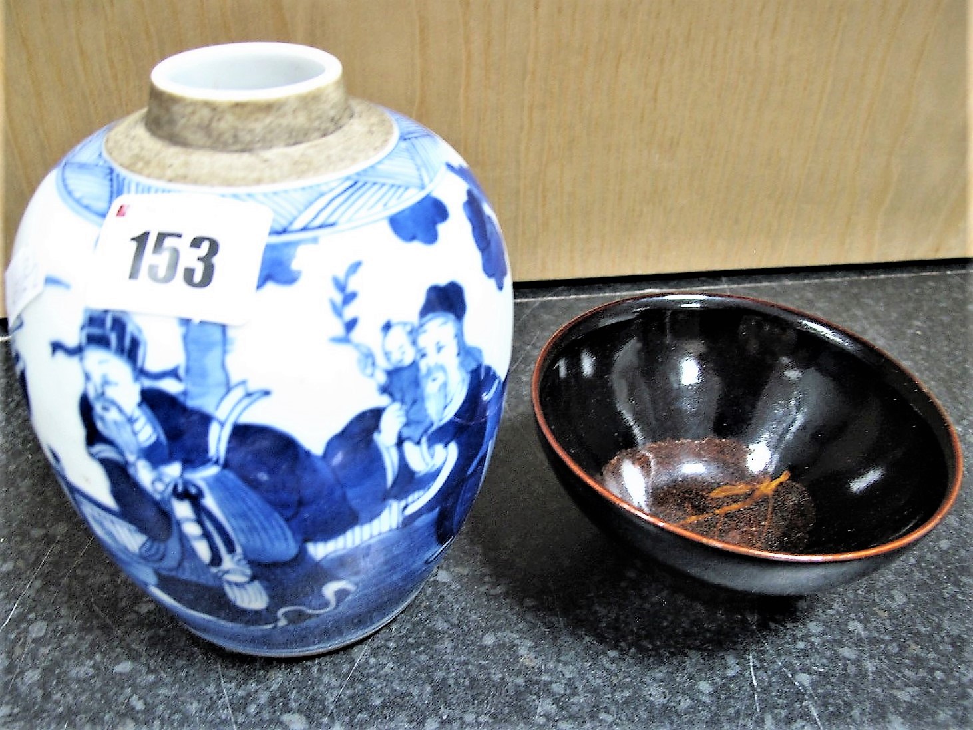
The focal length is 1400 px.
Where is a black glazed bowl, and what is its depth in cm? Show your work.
Location: (765, 425)
Edge pixels: (534, 372), (954, 496)
Apparent span = √((954 - 534)² + (496 - 372)²) = 438 px
Real span ≈ 12.2 cm
Depth = focal length · real span / apparent span = 1400 · 12.2 / 438 = 39.0 cm
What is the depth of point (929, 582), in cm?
37.1
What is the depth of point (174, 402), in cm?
27.5
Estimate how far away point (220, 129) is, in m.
0.284
